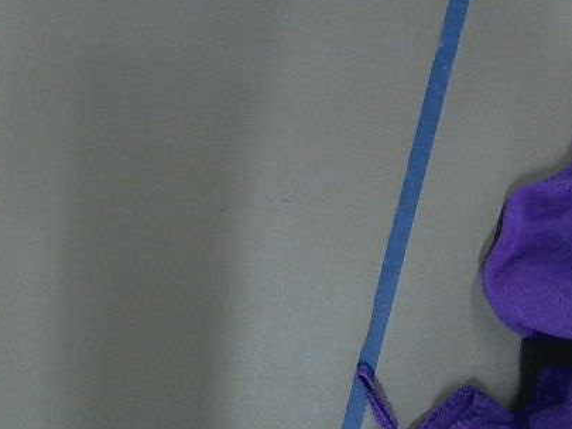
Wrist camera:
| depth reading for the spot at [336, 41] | 0.326 meters |
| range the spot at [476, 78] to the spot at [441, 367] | 0.152 meters |
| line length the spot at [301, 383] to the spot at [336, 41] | 0.180 meters |
